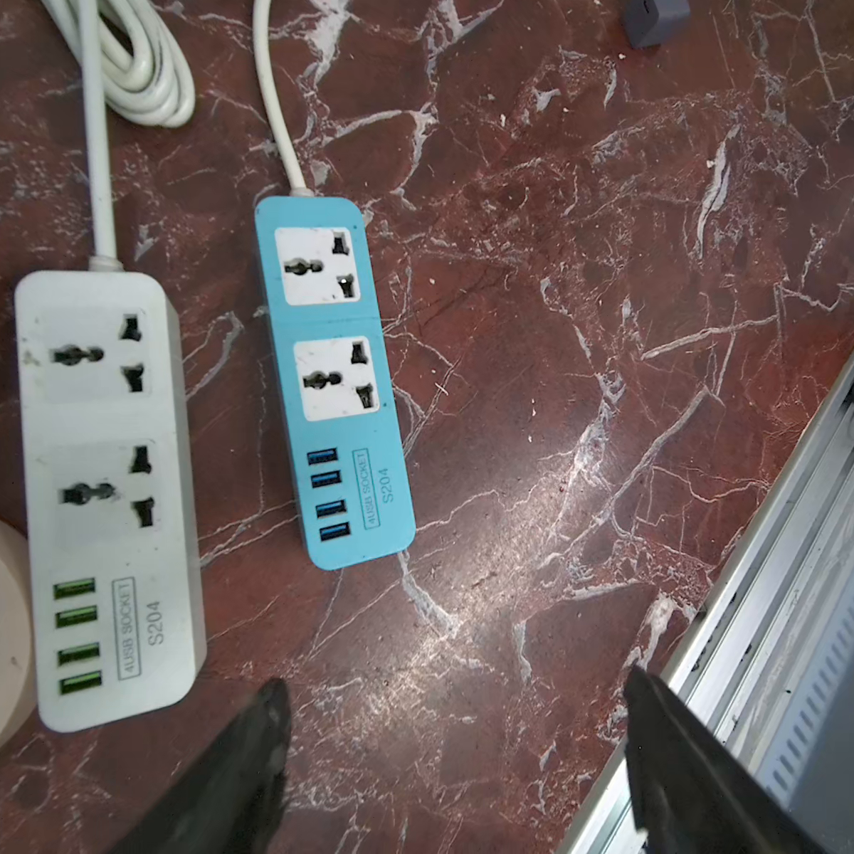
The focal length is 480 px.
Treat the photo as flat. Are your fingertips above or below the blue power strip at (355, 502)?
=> below
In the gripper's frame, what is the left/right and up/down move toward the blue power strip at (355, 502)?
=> 4.7 centimetres left, 3.8 centimetres down
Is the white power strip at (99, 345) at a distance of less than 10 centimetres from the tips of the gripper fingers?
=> no
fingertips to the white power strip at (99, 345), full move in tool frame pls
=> 14.0 centimetres left, 3.0 centimetres up, 11.7 centimetres forward
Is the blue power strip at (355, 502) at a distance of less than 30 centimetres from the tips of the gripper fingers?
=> yes
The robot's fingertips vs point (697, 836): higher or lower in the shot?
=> higher
